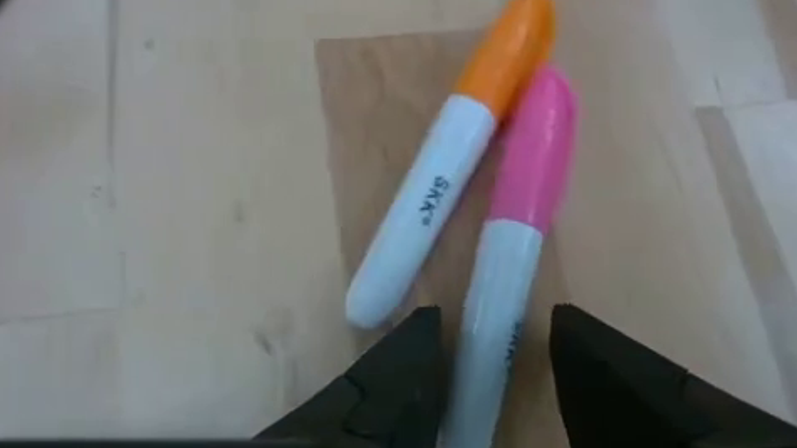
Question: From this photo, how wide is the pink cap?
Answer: About 0.6 in, judging by the image.

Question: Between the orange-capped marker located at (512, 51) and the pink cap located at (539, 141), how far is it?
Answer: 0.9 in or so.

